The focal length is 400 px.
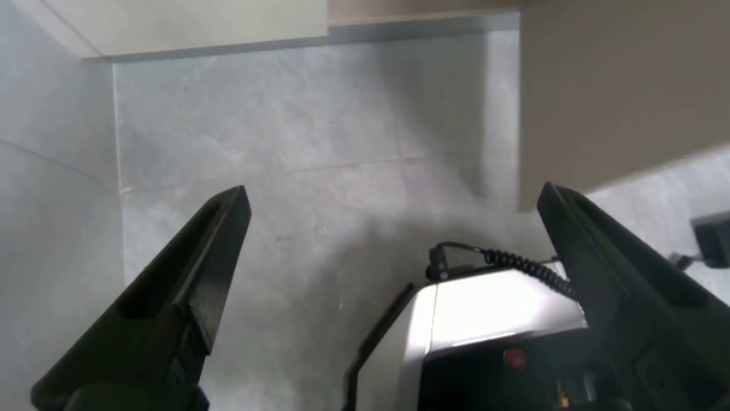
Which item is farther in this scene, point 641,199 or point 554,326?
point 641,199

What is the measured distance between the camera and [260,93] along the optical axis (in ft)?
2.67

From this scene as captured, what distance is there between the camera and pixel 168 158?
0.77 meters

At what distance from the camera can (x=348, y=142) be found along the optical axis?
81.8 centimetres

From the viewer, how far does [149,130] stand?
774 millimetres

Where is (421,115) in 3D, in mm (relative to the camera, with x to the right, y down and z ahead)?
(115, -191, 843)

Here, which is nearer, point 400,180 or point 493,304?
point 493,304

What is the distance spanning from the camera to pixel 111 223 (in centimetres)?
71.7

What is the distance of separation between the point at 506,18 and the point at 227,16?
521 mm

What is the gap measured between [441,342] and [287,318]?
35.3 centimetres

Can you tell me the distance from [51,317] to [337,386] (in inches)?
18.51

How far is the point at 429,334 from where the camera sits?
0.50m

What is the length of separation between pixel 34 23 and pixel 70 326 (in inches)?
17.56

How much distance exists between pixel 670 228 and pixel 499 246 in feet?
1.27

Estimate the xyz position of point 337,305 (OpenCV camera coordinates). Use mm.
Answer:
(-56, 194, 763)

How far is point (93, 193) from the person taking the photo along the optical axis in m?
0.68

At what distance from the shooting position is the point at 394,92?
0.84m

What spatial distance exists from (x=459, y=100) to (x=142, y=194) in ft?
2.19

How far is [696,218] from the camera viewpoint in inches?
33.49

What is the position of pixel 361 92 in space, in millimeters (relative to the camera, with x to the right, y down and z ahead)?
(-10, -238, 838)

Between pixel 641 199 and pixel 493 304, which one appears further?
pixel 641 199

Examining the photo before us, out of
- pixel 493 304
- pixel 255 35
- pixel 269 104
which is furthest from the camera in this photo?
pixel 269 104

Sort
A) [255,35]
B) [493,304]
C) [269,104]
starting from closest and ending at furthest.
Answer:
[493,304] → [255,35] → [269,104]
